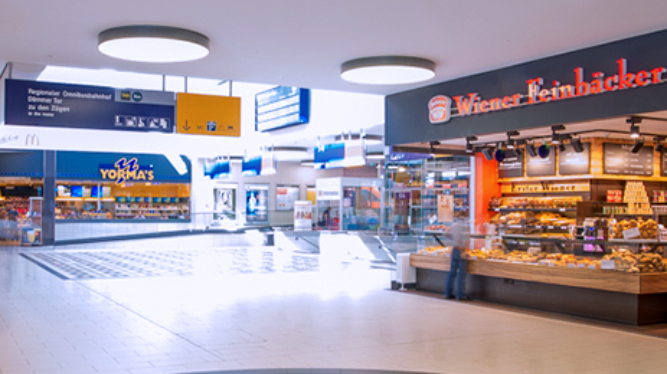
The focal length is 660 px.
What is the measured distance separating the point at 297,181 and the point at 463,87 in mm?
21077

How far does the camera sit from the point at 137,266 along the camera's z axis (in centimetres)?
1531

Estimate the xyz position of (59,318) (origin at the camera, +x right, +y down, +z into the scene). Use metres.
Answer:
(-3.45, 1.66, 7.99)

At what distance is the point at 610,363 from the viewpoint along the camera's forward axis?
615cm

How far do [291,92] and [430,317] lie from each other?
213 inches

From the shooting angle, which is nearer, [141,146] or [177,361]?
[177,361]

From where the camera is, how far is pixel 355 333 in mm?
7407

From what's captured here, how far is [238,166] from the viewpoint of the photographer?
1144 inches

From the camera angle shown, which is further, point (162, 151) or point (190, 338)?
point (162, 151)

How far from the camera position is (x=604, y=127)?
32.4 feet

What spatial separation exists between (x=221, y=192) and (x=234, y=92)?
11699 millimetres

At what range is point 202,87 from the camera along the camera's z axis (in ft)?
61.8

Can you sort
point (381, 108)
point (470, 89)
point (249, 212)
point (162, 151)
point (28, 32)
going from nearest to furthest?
point (28, 32)
point (470, 89)
point (381, 108)
point (162, 151)
point (249, 212)

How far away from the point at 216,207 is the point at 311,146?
6559 mm

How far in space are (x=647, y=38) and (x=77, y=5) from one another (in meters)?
6.12

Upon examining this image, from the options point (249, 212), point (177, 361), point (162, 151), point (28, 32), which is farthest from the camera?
point (249, 212)

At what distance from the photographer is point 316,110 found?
17.9m

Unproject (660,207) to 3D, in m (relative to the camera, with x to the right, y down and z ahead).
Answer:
(6.07, 0.41, 12.64)

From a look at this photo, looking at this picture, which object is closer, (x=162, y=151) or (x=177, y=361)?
(x=177, y=361)

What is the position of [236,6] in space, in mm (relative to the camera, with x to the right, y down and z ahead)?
(-955, -1768, 6480)

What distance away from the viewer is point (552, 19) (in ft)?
23.0

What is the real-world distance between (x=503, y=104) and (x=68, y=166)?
2036 cm

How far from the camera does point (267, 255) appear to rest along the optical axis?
1934 centimetres
